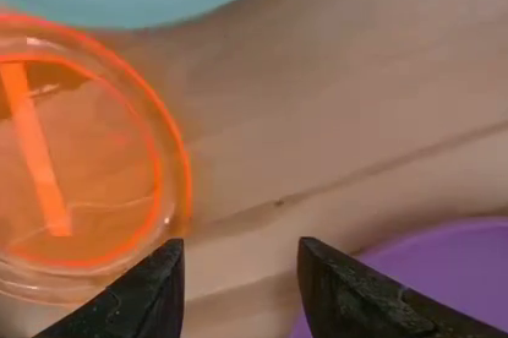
What's the planar correction from the current tool axis to the orange plate at (38, 157)? Tell me briefly.
It needs 3.8 inches to the left and 0.0 inches up.
What's the approach distance from the fingertips to the orange plate at (38, 157)? Tell me briefly.
Around 3.8 inches forward.
How far left/right must the TCP travel to sit in line with the purple plate at (497, 274)? Tell me briefly.
6.1 inches to the right, approximately.
Measure how far the purple plate at (497, 274) sits above or below the gripper's centerline in the wrist view. Tell me briefly.
Nudge it 2.7 inches down.
Along the line the hand is pointing, how far ahead of the fingertips does the purple plate at (497, 274) lie? Tell me briefly.
3.8 inches more.
